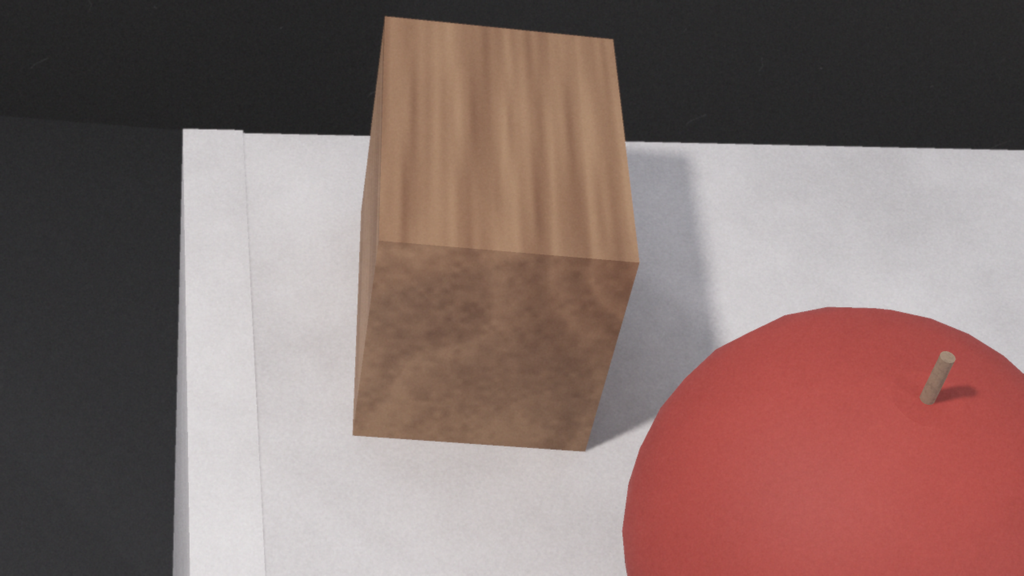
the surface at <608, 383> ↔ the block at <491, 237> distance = 2.7 inches.
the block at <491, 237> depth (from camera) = 12.7 inches.
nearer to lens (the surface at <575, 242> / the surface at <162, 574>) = The surface at <575, 242>.
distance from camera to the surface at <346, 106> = 29.1 inches.
